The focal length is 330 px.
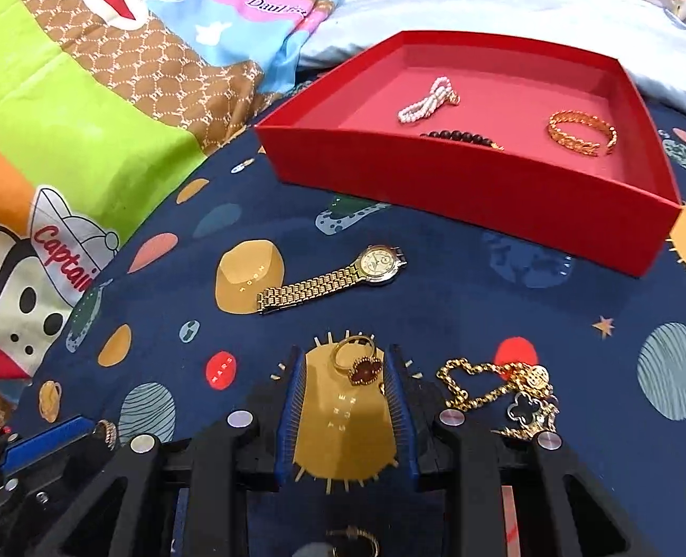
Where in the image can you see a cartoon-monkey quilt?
(52, 96)

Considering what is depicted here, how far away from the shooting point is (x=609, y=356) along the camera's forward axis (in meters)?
0.104

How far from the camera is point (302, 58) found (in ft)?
1.190

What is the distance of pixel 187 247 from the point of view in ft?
0.717

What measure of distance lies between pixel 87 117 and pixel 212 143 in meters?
0.149

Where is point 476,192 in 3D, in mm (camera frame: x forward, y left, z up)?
(142, -63, 40)

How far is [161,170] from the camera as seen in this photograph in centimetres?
27.7

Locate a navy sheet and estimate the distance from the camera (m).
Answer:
(448, 302), 0.143 m

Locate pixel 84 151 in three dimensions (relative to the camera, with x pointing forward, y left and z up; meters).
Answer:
(0.217, 0.241, 0.118)

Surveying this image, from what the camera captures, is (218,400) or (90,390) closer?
(218,400)

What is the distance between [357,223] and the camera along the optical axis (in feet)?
0.597

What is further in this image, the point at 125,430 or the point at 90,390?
the point at 90,390

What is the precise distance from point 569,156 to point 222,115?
344 mm

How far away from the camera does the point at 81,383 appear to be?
6.66 inches

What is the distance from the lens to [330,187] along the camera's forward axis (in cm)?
20.3

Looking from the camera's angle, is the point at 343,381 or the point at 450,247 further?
the point at 450,247

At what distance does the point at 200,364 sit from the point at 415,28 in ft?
1.399

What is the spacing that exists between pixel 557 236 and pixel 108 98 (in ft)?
1.360

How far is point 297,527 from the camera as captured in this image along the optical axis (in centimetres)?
10.1

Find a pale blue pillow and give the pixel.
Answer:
(527,6)
